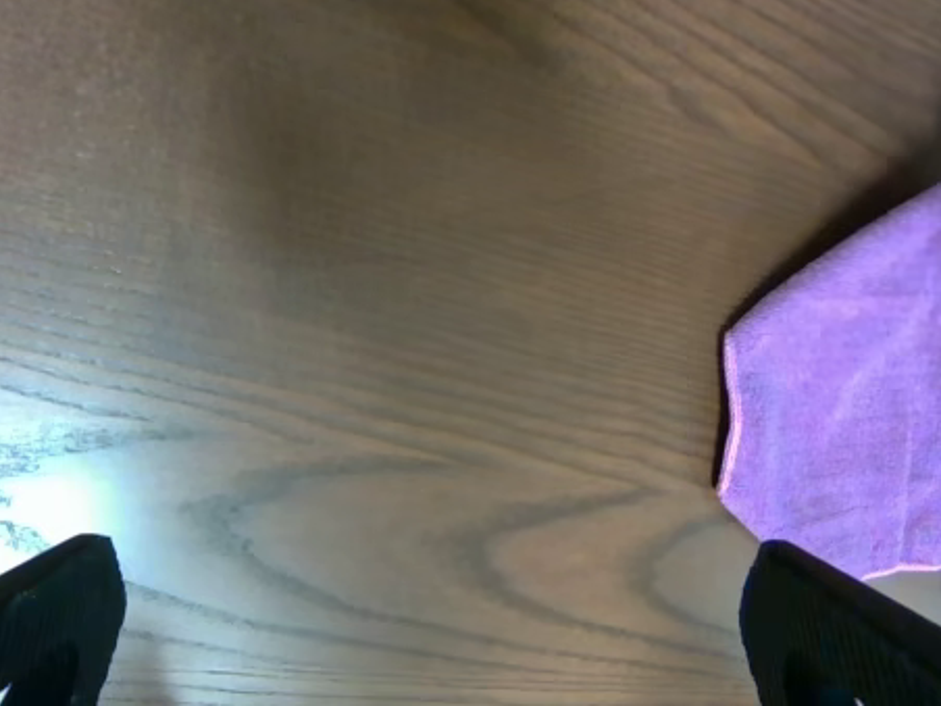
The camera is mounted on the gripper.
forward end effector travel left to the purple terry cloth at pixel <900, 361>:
26.2 centimeters
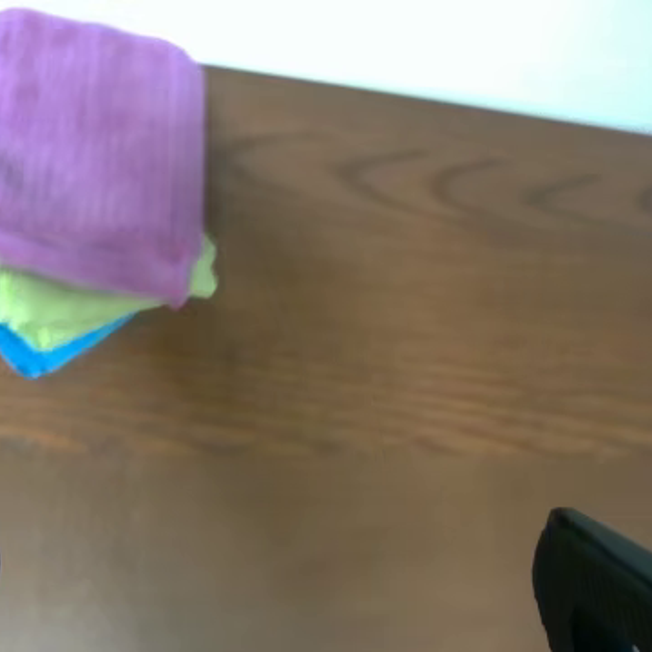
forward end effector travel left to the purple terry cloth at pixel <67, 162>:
26.2 centimeters
